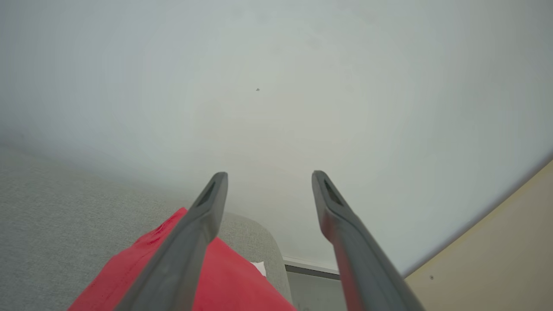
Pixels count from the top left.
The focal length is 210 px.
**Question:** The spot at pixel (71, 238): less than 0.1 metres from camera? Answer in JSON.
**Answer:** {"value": false}

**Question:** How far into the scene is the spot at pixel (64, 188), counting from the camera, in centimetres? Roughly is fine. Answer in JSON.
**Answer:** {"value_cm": 28}

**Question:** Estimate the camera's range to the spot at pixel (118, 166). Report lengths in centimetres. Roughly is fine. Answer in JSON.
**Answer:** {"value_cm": 46}

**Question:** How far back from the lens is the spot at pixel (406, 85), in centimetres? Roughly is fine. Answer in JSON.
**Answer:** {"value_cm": 45}

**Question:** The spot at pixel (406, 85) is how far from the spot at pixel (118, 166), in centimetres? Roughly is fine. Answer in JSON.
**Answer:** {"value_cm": 65}

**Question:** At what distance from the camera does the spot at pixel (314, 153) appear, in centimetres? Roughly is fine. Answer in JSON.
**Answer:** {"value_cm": 51}

